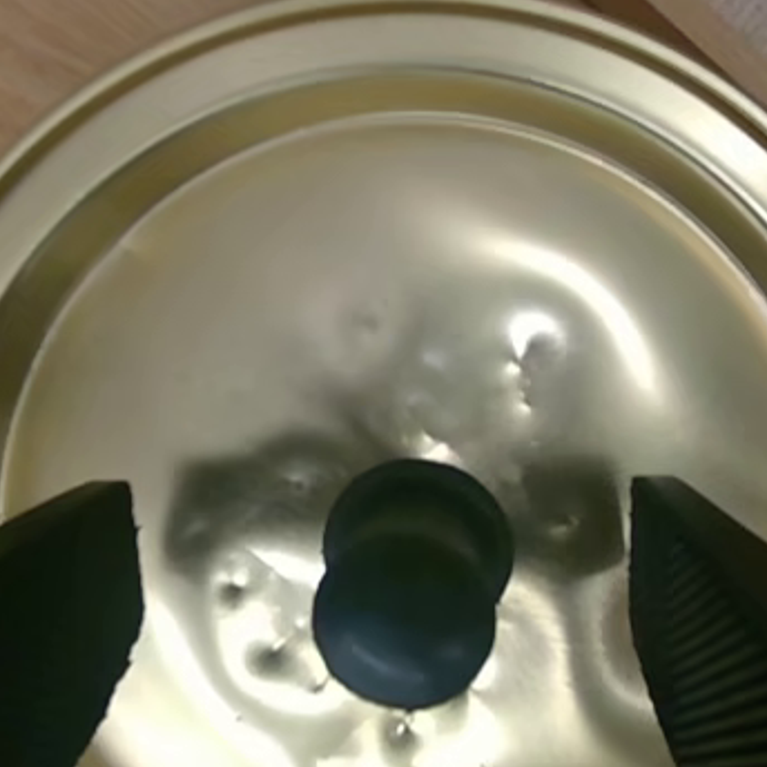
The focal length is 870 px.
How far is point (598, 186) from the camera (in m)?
0.14
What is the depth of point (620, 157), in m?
0.14
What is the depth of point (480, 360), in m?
0.13
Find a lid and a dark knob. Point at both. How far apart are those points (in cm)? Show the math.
Lid: pixel (348, 232), depth ≈ 13.5 cm
Dark knob: pixel (418, 534), depth ≈ 11.0 cm
Difference across the image ≈ 4.2 cm
Depth difference = 13.5 − 11.0 = 2.5 cm
Straight-line distance = √(difference across the image² + depth difference²) = √(4.2² + 2.5²) = 4.9 cm
